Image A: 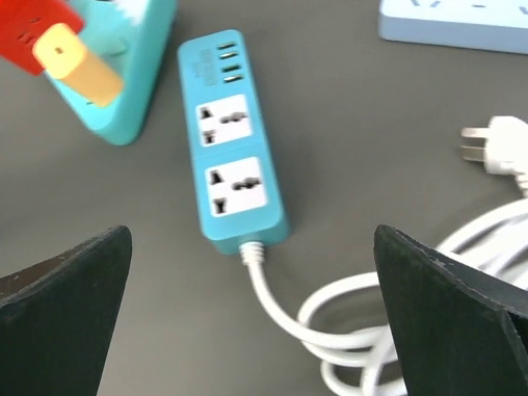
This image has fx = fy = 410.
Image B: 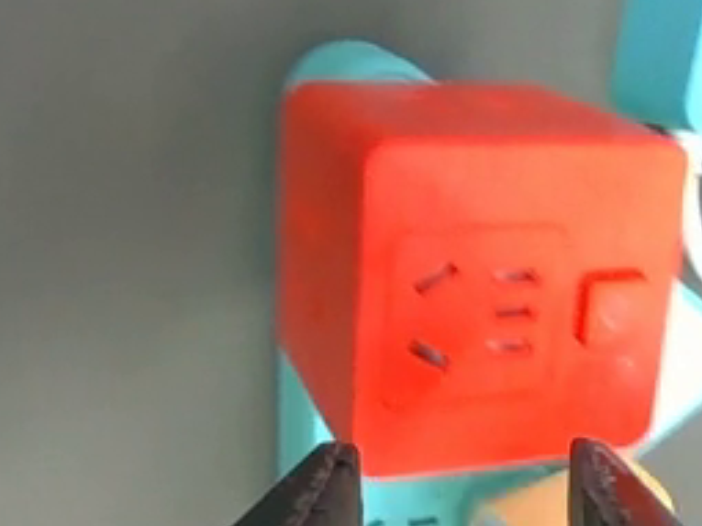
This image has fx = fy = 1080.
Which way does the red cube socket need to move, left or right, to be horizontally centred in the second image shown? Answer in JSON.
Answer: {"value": "left"}
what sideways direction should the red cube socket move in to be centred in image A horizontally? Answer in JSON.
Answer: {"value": "right"}
